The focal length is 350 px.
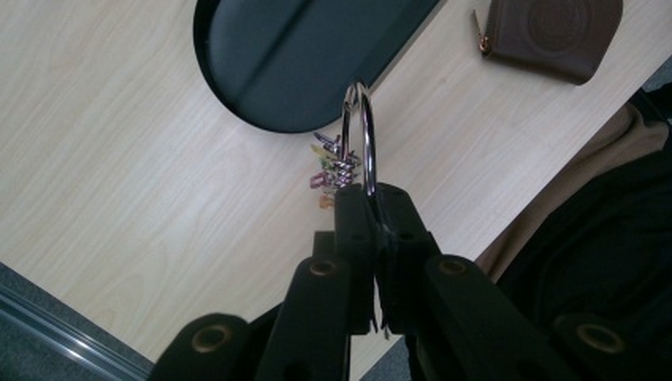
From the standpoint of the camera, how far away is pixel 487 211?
34.7cm

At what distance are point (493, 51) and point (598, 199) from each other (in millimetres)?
238

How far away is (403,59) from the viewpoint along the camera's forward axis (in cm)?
31.4

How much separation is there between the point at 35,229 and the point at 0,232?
0.103 feet

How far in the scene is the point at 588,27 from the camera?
0.292 meters

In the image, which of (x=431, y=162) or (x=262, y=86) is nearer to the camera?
(x=262, y=86)

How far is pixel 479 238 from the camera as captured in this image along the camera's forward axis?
0.352 meters

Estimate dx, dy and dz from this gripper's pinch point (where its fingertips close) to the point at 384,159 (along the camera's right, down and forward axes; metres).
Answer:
(0.037, -0.038, 0.218)

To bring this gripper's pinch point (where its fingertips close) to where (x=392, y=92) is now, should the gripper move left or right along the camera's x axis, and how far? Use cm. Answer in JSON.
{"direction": "right", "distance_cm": 4.2}

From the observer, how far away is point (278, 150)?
324mm

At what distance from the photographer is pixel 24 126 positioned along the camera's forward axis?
308 mm

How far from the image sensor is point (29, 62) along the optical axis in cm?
29.8

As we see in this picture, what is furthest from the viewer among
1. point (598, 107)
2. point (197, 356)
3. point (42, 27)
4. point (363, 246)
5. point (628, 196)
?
point (628, 196)

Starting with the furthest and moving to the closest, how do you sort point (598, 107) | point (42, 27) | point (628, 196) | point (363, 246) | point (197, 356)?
1. point (628, 196)
2. point (598, 107)
3. point (42, 27)
4. point (363, 246)
5. point (197, 356)

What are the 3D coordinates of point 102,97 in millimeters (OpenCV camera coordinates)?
(-210, -84, 307)

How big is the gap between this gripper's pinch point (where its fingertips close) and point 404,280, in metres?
0.036

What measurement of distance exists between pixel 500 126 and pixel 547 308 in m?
0.224

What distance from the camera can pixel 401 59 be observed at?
31.4cm

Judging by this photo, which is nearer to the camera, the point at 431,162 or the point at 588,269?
the point at 431,162

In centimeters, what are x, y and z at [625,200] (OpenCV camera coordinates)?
(32.4, 1.1, 38.2)

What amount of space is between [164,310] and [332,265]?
0.343 meters

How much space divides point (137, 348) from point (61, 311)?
0.884 m

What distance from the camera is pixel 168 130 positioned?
31.6cm

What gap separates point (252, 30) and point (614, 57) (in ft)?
1.112

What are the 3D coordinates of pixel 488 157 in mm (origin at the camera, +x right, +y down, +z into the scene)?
(150, -32, 337)

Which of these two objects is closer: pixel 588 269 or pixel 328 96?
pixel 328 96

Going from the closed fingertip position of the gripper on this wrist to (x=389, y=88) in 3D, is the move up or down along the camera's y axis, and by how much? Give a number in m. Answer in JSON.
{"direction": "up", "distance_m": 0.102}
